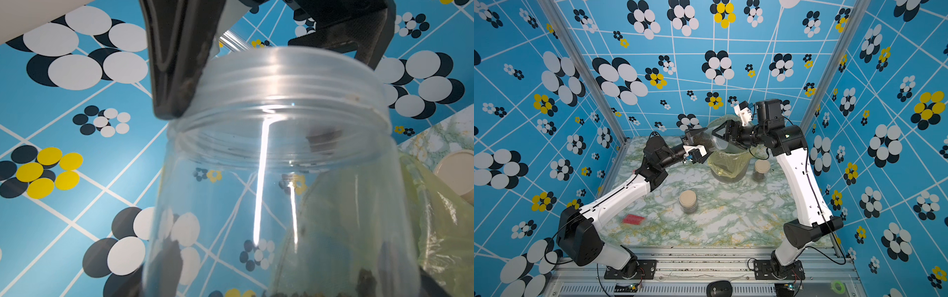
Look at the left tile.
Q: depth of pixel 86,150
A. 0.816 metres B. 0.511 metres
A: B.
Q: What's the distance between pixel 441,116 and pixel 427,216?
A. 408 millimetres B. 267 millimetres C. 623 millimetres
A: C.
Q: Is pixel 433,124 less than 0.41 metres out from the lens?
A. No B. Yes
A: A.
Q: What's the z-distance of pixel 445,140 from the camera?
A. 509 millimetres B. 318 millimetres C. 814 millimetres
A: A.
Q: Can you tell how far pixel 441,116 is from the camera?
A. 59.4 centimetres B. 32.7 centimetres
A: A.
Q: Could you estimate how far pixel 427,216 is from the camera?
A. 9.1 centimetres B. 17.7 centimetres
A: B.
